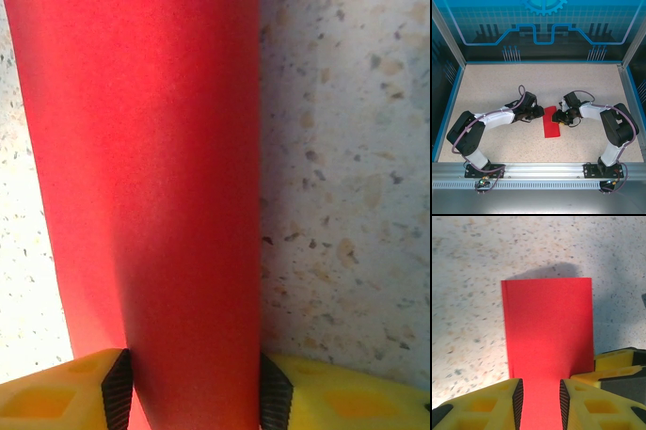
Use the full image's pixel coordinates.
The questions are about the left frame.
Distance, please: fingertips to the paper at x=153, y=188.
Roughly 52 mm.
